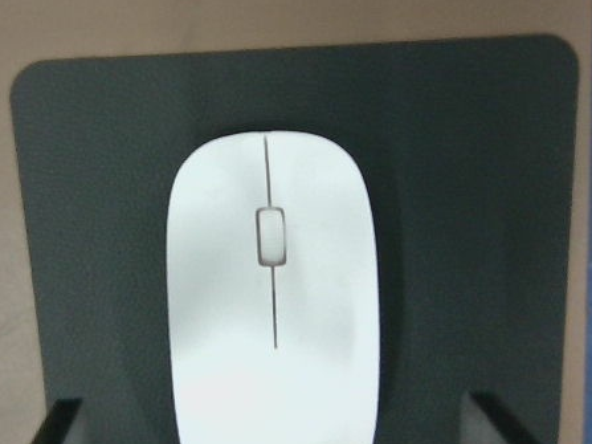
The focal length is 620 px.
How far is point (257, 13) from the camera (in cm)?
17.4
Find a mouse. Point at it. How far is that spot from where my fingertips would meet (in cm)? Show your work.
Where the fingertips would meet: at (270, 408), depth ≈ 16.0 cm
Mouse: at (273, 267), depth ≈ 16.8 cm
Forward = object depth - fingertip depth = 16.8 - 16.0 = 0.8 cm
Right of the fingertips ≈ 0.1 cm
Down from the fingertips ≈ -3.6 cm
Distance = √(forward² + right² + down²) = √(0.8² + 0.1² + (-3.6)²) = 3.7 cm
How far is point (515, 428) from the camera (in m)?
0.12
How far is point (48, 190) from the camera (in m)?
0.18
